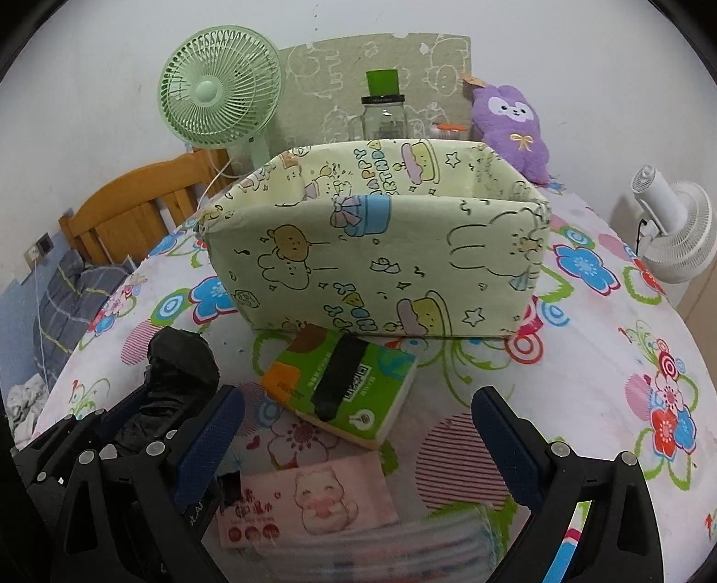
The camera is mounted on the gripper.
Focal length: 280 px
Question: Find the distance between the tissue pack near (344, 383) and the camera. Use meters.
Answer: I'd say 0.139 meters.

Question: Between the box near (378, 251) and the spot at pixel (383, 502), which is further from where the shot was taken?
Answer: That would be the box near (378, 251).

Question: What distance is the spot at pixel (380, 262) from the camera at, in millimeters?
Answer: I'd estimate 145 millimeters.

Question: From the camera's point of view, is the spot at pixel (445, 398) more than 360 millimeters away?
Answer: No

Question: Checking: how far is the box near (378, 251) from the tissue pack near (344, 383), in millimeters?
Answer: Looks like 70 millimeters.

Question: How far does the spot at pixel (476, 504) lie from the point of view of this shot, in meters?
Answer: Roughly 0.099 meters.

